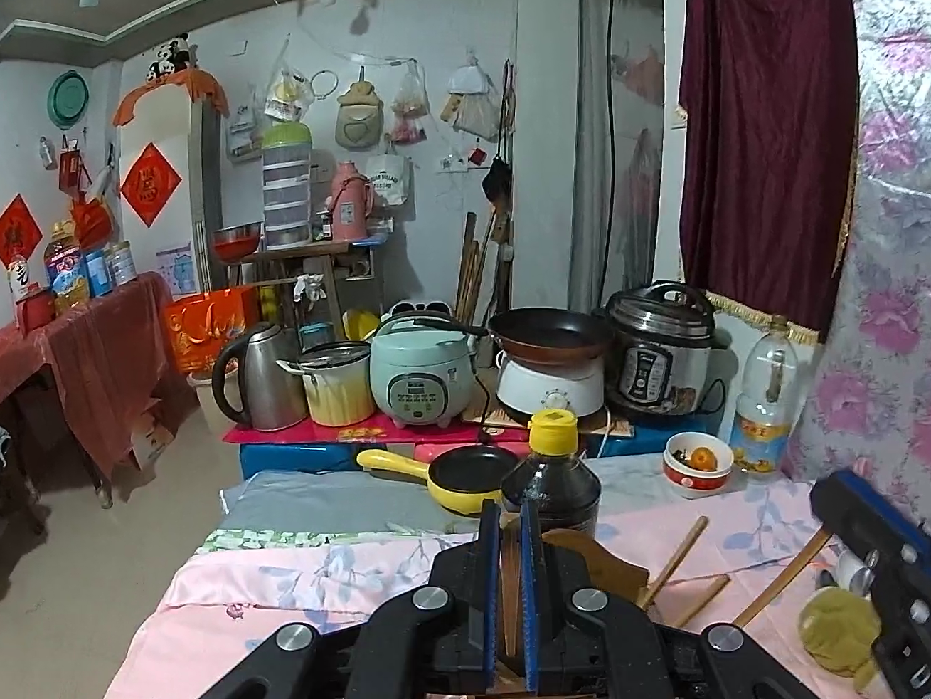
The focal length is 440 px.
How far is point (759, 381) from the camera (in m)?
0.679
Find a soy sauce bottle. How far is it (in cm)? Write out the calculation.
Position in the image: (552, 476)
Edges: (517, 465), (597, 478)
Apparent size = √((597 - 517)² + (478 - 465)²) = 81 px
Actual size ≈ 6.1 cm
Distance from the camera = focal length × actual size / apparent size = 440 × 6.1 / 81 = 33.1 cm
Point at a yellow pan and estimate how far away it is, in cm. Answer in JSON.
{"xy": [466, 476], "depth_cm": 66.1}
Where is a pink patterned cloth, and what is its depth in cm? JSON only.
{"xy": [225, 601], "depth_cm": 41.0}
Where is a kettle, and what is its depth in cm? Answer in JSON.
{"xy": [272, 398], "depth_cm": 83.9}
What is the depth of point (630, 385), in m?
0.874
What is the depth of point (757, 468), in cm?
66.8
